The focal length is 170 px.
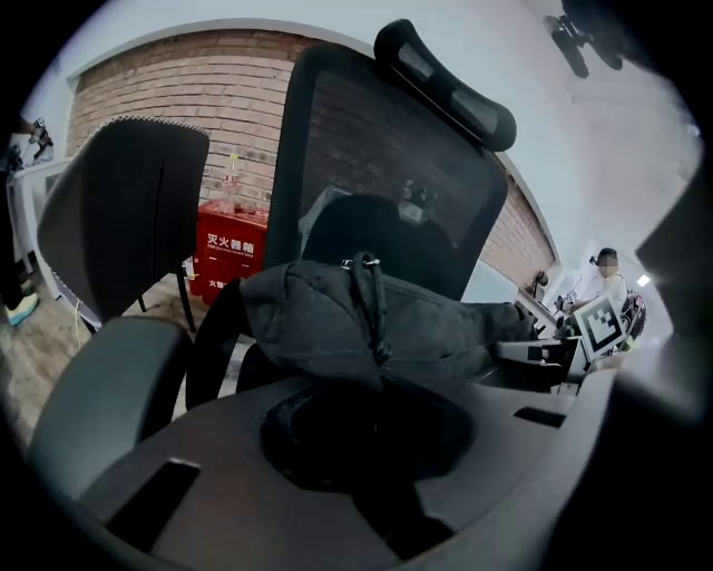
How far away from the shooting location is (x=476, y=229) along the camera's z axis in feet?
1.018

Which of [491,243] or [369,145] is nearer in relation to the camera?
[369,145]

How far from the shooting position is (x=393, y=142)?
20.9cm

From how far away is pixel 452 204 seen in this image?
0.275m

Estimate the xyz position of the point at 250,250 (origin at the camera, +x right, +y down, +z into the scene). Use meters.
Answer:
(-0.444, -0.140, 0.638)

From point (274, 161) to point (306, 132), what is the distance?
25.60 inches

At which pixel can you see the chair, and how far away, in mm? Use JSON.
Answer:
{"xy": [379, 146], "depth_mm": 206}

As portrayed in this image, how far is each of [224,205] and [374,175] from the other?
28.29 inches

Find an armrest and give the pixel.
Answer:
(101,392)

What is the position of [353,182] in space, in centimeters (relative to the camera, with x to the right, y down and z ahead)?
(-0.2, -14.4, 21.9)

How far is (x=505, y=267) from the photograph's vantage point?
1.327 metres

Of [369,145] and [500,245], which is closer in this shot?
[369,145]

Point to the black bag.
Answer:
(368,318)

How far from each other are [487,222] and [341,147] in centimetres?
34.3

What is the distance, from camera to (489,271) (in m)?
0.441

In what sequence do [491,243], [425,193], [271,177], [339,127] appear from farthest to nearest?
[491,243] → [271,177] → [425,193] → [339,127]

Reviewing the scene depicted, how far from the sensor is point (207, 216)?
0.521 m

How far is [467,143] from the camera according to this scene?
0.236m

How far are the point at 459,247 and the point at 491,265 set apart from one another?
4.592 feet

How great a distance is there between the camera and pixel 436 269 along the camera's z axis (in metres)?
0.316
